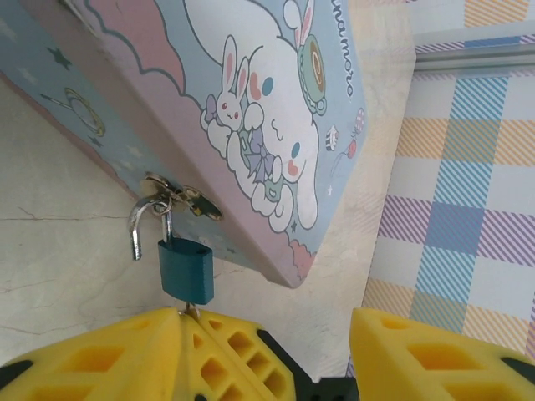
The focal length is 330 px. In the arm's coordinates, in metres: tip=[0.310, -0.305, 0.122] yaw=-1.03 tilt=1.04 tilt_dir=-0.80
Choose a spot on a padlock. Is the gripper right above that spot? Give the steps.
Padlock: pixel (186, 261)
Where the gripper would land: (67, 252)
Offset right in the image ≈ 0.018 m
Offset up in the image ≈ 0.001 m
Image right, in the arm's axes = (cos(yaw), sin(yaw)) = (cos(-1.03), sin(-1.03)) = (0.515, -0.857)
Image up, in the arm's axes = (-sin(yaw), cos(yaw)) = (0.857, 0.515)
Move = offset right × image right + offset up × image up = 0.018 × (0.515, -0.857) + 0.001 × (0.857, 0.515) = (0.010, -0.015) m
New position = tip + move = (0.310, -0.305) + (0.010, -0.015) = (0.320, -0.320) m
Length of the move = √(0.010² + (-0.015)²) = 0.018 m
Lined up (within 0.02 m)? 0.018 < 0.02, so yes
